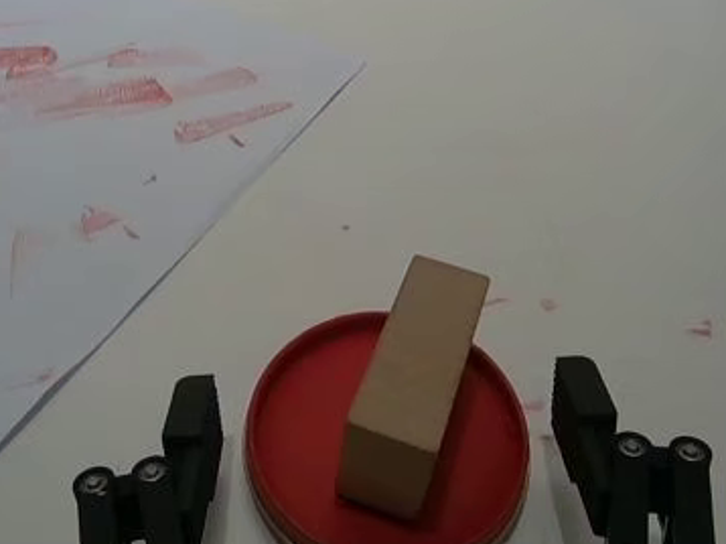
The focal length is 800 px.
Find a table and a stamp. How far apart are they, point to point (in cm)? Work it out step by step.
Table: at (692, 165), depth ≈ 27.4 cm
Stamp: at (412, 382), depth ≈ 14.9 cm
Offset across the image ≈ 11.2 cm
Depth offset = 27.4 - 14.9 = 12.5 cm
Straight-line distance = √(offset across the image² + depth offset²) = √(11.2² + 12.5²) = 16.8 cm
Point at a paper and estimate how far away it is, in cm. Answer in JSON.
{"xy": [23, 165], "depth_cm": 24.1}
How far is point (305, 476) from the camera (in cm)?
16.6
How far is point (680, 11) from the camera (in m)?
0.35
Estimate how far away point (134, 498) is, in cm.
14.5
